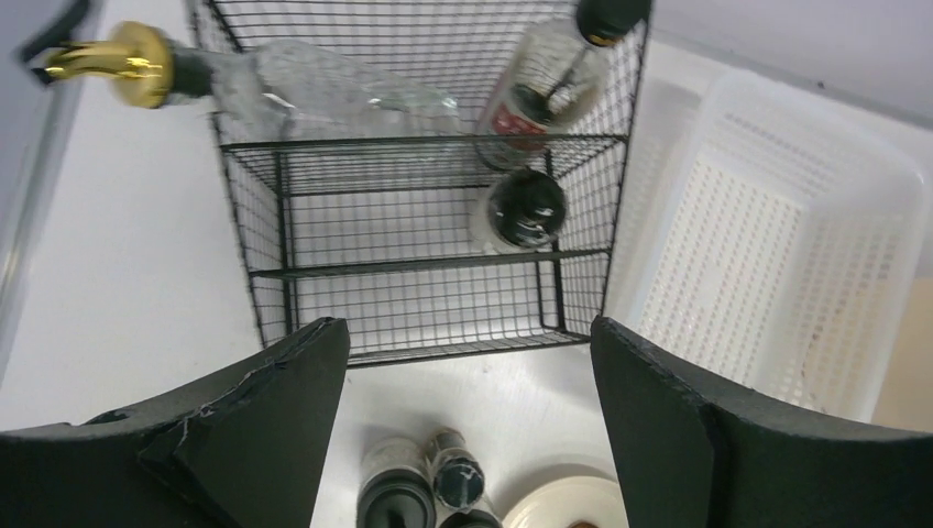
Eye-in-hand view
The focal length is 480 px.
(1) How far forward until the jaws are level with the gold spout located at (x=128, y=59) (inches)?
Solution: I'd say 4.4 inches.
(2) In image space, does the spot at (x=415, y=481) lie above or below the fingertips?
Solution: In the camera image, the spot at (x=415, y=481) is below the fingertips.
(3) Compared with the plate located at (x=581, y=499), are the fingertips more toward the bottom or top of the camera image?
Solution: The fingertips are closer to the top edge than the plate located at (x=581, y=499).
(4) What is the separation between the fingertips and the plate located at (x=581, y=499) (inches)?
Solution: roughly 16.8 inches
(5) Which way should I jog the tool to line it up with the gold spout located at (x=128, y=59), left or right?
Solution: My answer: left.
